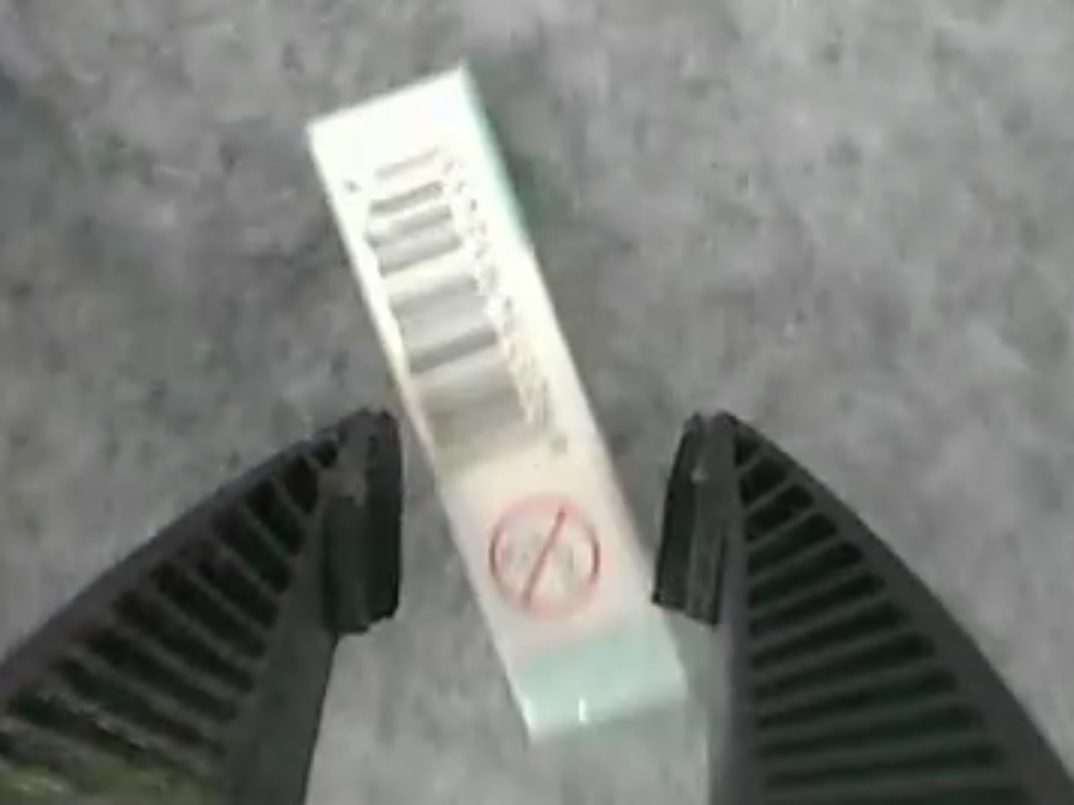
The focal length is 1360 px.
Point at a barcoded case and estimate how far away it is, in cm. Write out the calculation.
Pixel: (478, 369)
Opposite edges: (383, 97), (615, 719)
Span in the image = √((615 - 383)² + (719 - 97)²) = 664 px
Real span ≈ 6.0 cm
Depth = focal length × real span / span in the image = 1360 × 6.0 / 664 = 12.3 cm
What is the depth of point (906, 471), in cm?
13.8
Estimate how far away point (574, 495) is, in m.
0.122
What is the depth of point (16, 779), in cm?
7.8
